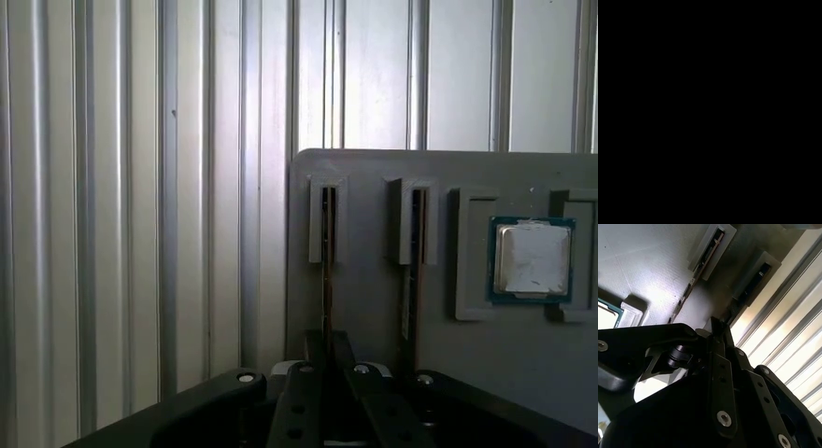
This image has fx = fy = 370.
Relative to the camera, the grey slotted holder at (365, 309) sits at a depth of one hundred sixty-nine millimetres.
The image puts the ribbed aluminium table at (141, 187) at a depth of one hundred seventy-five millimetres.
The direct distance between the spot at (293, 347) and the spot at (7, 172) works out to one hundred sixty millimetres.
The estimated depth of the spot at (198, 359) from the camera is one hundred seventy-eight millimetres.
